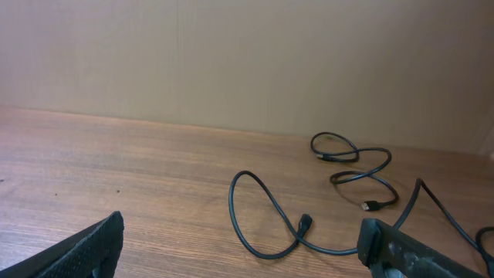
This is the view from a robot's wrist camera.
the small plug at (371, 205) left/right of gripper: Right.
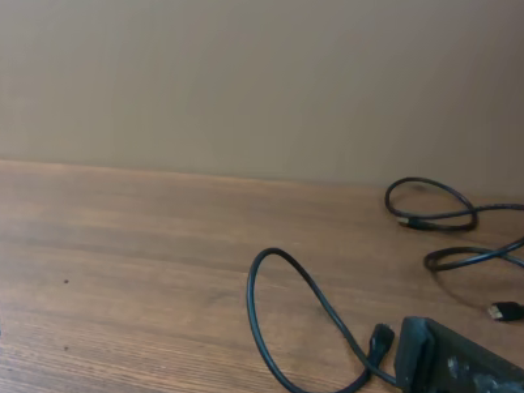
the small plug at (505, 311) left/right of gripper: Right.
